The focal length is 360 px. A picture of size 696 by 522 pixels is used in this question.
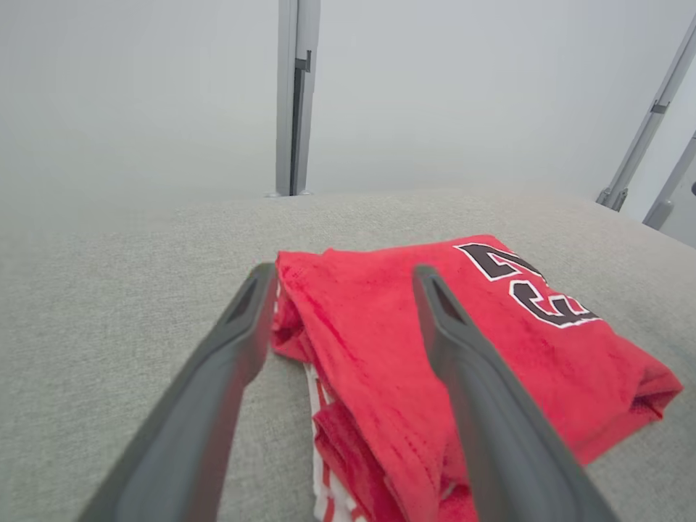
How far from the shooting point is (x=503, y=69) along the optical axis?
0.744 m

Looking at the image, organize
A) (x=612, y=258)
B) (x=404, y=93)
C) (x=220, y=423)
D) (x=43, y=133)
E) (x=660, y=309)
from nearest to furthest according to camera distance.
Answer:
(x=220, y=423) < (x=660, y=309) < (x=612, y=258) < (x=43, y=133) < (x=404, y=93)

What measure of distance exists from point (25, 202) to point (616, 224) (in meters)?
0.899

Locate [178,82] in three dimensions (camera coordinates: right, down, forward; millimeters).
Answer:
(-266, -281, 550)

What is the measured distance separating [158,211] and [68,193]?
352mm

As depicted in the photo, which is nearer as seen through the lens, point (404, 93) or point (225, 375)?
point (225, 375)

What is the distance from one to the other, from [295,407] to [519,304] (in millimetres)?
145

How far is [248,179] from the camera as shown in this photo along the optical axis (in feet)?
2.231

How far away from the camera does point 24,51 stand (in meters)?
0.460

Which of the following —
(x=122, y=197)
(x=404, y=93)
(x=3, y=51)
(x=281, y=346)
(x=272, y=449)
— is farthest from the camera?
(x=404, y=93)

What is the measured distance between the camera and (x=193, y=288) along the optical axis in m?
0.255

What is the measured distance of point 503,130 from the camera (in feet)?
2.733

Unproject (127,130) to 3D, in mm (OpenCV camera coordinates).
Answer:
(-351, -209, 560)

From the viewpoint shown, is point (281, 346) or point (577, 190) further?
point (577, 190)

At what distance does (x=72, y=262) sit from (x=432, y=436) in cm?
28.4

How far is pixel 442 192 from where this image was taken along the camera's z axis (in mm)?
497

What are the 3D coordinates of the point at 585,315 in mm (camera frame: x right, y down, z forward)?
(152, 35, 222)

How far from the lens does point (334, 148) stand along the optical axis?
714mm

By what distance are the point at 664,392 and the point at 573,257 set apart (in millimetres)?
201

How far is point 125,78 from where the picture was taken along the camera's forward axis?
1.710 feet

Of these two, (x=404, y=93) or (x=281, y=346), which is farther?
(x=404, y=93)

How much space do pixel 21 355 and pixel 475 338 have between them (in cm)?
24.2

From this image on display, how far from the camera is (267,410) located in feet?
0.611
